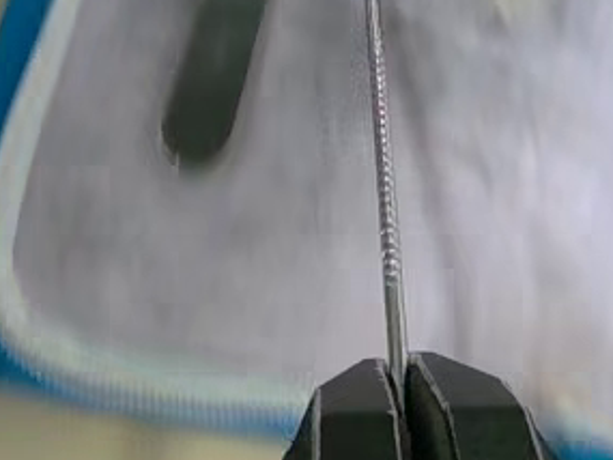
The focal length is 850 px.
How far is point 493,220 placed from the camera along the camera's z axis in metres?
0.140

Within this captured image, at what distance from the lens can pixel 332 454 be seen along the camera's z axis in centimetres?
6.9

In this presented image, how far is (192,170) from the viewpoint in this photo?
0.433 ft

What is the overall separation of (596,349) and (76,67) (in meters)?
0.094

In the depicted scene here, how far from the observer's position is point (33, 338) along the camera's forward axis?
12.0cm

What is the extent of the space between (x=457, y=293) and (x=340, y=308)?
0.064 ft

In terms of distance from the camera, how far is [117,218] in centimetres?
12.8

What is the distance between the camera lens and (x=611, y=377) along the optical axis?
0.448 ft

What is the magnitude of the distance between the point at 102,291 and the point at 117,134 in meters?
0.024

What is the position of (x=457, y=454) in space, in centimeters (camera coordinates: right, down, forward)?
(1.2, 1.9, 6.9)

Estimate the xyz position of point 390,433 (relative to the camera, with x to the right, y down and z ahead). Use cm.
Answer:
(0.7, 1.8, 7.2)

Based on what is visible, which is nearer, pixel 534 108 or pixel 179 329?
pixel 179 329

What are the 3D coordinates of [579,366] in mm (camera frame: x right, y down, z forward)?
(45, 22, 136)

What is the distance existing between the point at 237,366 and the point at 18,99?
51mm

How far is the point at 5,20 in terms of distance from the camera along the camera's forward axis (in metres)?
0.137

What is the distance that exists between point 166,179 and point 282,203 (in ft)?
0.059

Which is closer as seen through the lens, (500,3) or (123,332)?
(123,332)

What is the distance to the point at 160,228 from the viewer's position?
0.422 feet

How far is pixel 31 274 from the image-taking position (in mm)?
123

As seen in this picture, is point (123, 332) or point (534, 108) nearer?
point (123, 332)
